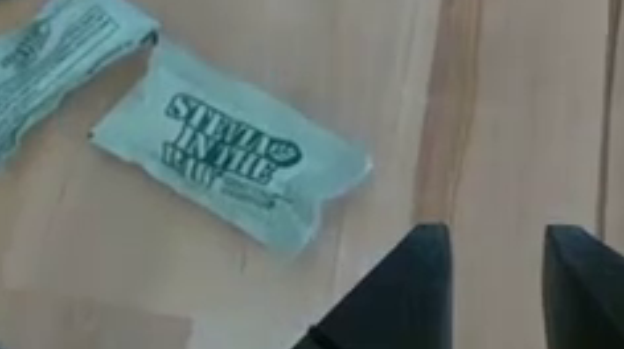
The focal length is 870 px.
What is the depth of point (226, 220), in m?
0.194
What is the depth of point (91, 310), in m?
0.186
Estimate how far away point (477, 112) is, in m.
0.210
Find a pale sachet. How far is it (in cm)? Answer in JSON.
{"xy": [241, 154], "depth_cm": 19.5}
